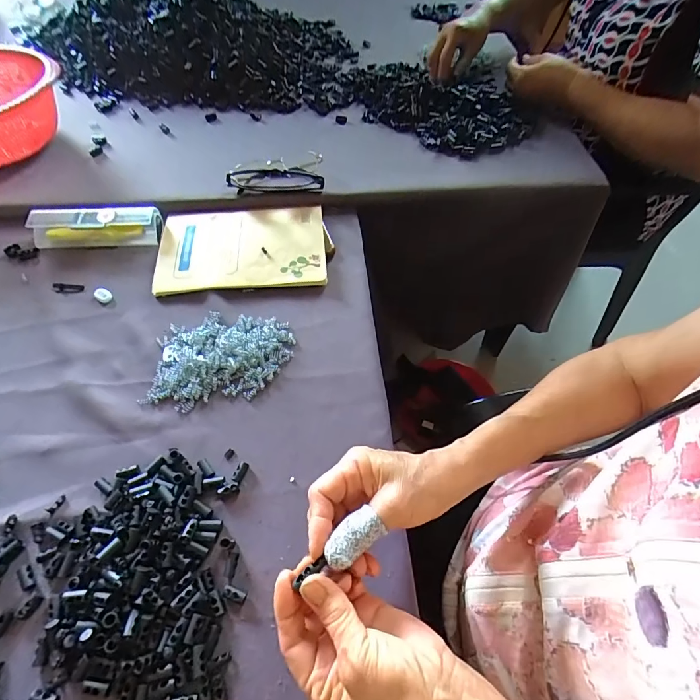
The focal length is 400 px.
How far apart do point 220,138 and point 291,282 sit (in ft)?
1.185

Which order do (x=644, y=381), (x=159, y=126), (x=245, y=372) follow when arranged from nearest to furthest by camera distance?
(x=644, y=381)
(x=245, y=372)
(x=159, y=126)

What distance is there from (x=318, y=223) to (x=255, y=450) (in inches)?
12.28

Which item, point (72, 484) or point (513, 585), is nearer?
point (513, 585)

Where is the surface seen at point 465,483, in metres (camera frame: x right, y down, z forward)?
(0.085, 0.098, 0.291)

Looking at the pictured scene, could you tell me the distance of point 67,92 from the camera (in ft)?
2.384

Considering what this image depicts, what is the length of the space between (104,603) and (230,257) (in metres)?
0.362

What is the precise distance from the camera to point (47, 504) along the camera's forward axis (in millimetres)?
345

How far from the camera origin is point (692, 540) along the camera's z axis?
0.196 metres

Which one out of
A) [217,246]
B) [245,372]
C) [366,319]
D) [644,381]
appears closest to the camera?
[644,381]

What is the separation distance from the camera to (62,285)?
486mm

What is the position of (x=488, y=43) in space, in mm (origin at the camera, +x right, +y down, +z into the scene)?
(269, -594, 769)

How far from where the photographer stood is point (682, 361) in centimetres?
30.3

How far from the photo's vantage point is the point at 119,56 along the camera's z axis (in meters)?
0.705

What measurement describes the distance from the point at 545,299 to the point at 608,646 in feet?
1.959

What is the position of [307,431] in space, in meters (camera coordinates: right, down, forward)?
(-0.042, 0.080, 0.388)

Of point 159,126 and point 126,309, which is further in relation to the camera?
point 159,126

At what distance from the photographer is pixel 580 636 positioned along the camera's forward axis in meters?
0.251

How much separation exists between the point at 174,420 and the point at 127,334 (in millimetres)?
131

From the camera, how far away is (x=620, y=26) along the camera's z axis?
607mm

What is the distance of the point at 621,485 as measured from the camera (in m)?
0.256

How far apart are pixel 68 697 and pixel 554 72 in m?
0.944

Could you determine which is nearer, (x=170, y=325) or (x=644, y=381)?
(x=644, y=381)
